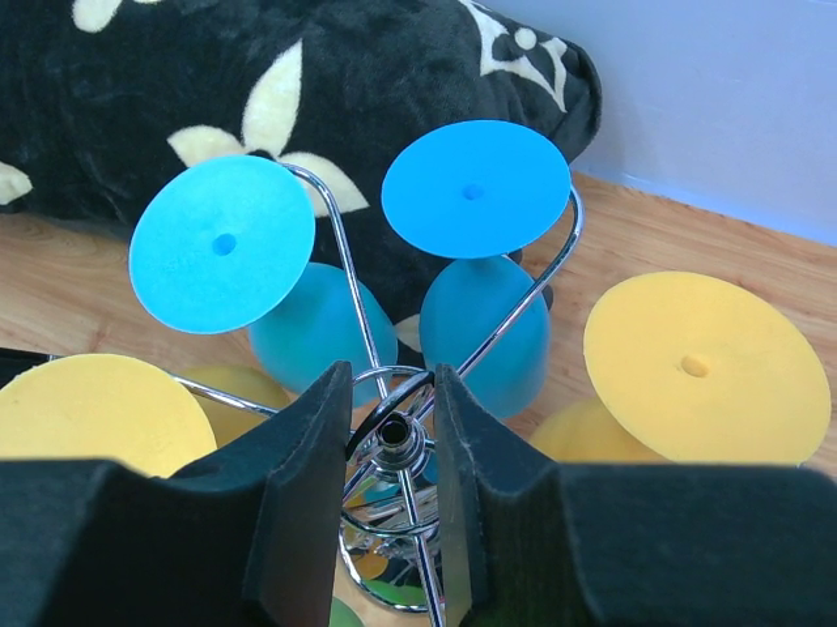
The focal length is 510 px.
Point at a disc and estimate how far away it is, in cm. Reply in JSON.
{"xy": [478, 188], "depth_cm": 20.6}
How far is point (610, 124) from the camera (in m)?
0.58
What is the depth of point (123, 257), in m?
0.60
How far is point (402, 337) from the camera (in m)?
0.38
